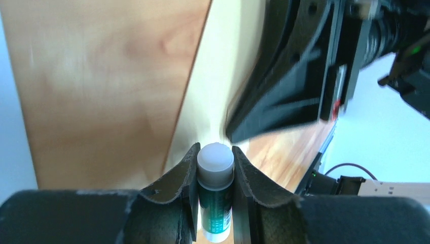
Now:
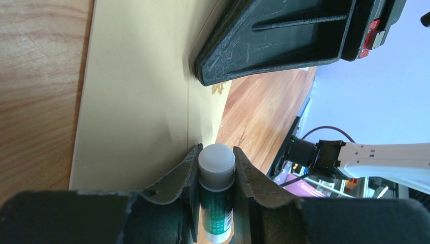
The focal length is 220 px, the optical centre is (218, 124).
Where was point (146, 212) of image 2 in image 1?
on the gripper
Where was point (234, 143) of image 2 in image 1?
[257, 164]
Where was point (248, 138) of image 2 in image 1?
[269, 162]
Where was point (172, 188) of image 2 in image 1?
on the gripper
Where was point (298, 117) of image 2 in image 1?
[320, 153]
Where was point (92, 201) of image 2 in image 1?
on the gripper
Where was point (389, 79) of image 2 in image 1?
[413, 120]
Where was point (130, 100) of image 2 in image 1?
[196, 122]
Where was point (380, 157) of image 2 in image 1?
[400, 194]
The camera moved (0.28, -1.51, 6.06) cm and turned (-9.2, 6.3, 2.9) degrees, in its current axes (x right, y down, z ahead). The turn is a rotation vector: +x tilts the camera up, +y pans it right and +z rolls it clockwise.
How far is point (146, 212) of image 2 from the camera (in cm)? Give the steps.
In image 1: it moves with the camera, so can't triangulate
Depth: about 4.2 cm
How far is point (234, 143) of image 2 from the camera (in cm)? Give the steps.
In image 1: (257, 164)
Lens distortion: small
Corrected for the turn = (257, 164) rotated by (9.2, -6.3, -2.9) degrees = (233, 127)
Parallax in y = 127 - 143 = -16 px
Pixels from centre = 127 - 124 = 3 px
Depth = (focal length * move down - pixels from centre * move ahead) / parallax = (220 * (-1.51) - 3 * 6.06) / (-16) = (-332.2 - 18.18) / (-16) = -350.38 / (-16) = 21.9 cm
